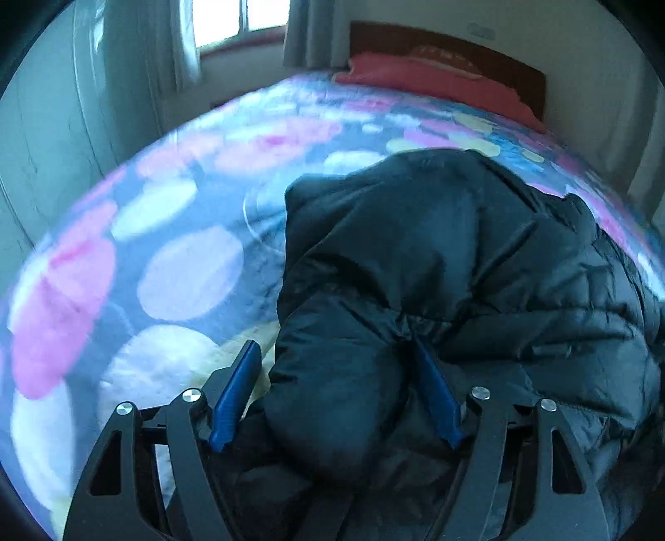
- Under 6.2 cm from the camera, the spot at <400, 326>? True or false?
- false
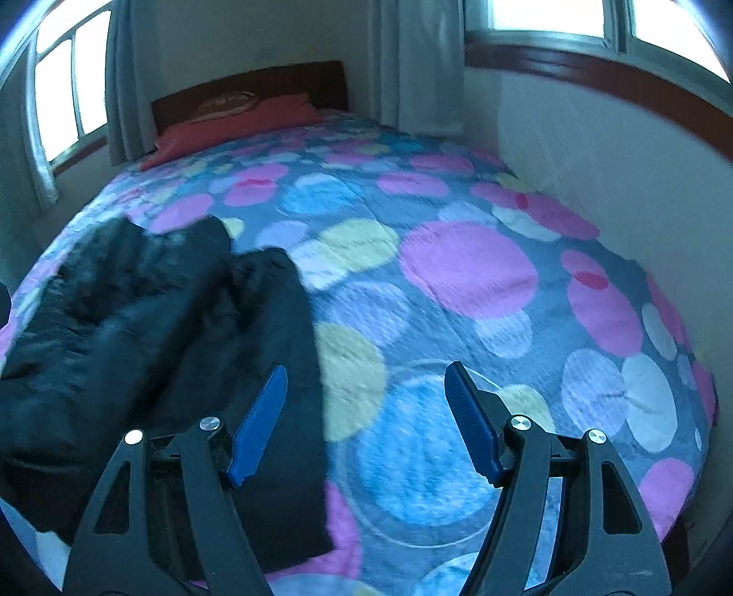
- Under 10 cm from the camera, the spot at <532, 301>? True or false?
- false
